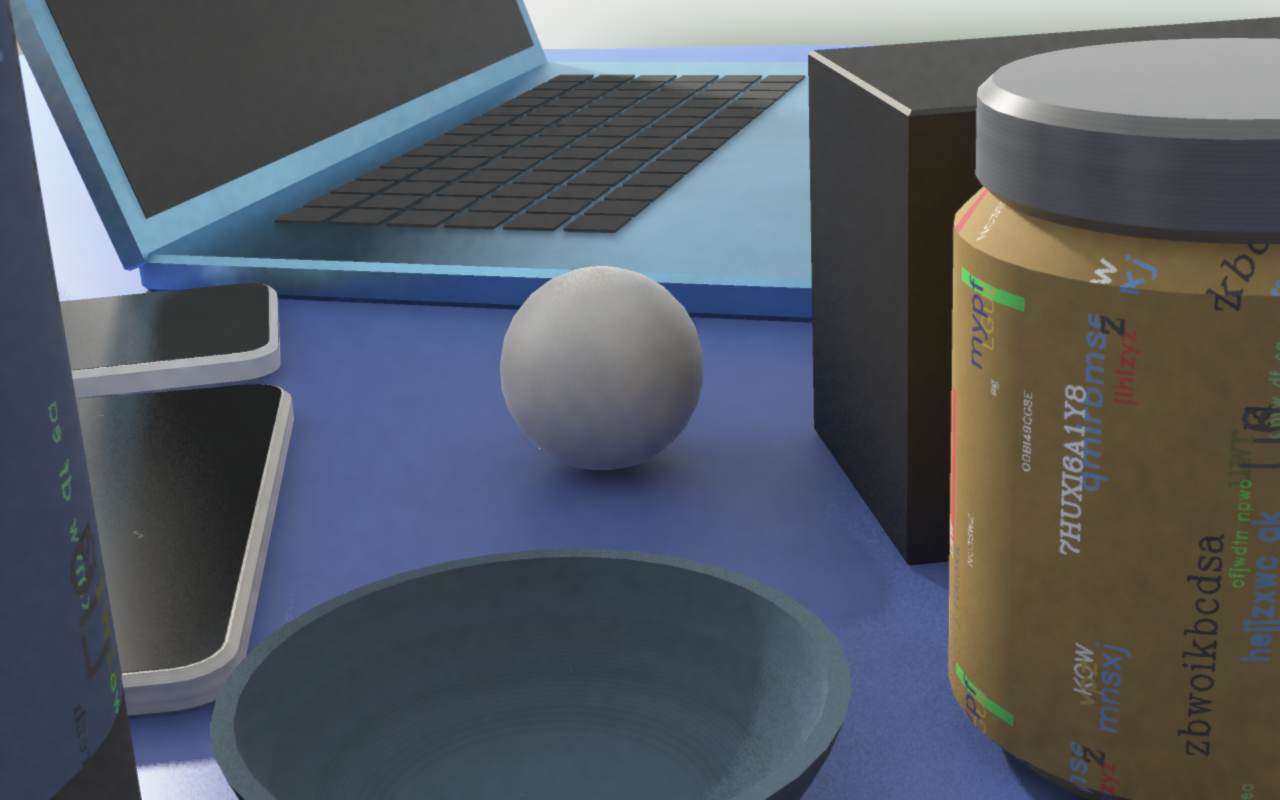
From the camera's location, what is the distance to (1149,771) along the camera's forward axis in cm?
23.2

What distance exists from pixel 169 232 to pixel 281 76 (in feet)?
0.335

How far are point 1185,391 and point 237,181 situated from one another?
410mm

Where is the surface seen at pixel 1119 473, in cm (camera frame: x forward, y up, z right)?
(22.1, -0.9, 6.0)

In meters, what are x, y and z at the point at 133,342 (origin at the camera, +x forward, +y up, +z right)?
(0.446, 0.015, -0.128)

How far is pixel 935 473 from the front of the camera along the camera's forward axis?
0.314 m

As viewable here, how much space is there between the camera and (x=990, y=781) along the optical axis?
25.2 centimetres

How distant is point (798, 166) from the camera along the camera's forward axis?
58.4 cm

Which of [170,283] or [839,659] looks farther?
[170,283]

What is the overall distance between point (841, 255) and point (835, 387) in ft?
0.099

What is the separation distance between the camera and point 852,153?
0.330 metres

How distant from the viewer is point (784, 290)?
1.503ft

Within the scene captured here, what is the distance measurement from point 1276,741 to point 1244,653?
0.045ft

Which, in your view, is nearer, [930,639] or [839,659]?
[839,659]

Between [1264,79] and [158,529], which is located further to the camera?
[158,529]

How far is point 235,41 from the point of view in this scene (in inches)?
23.13

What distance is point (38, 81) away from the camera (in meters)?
0.504
